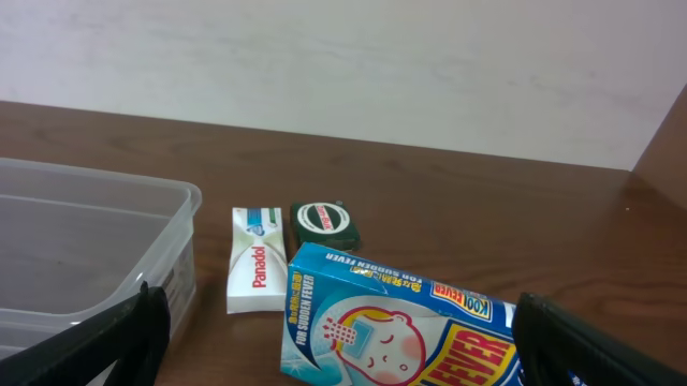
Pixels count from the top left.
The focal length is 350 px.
[request] Must the end effector translate rightward to align with the packet @ 256,280?
[reply] no
[request] Does reaching the container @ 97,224 mean moving the hand left or right?
[reply] left
[request] How much distance separates the camera from the container? Report lengths in cm. Number only.
[reply] 29.0
[request] What advance is still needed to bring the fingertips level with the packet @ 256,280? Report lengths in cm. Number only.
[reply] 15.6
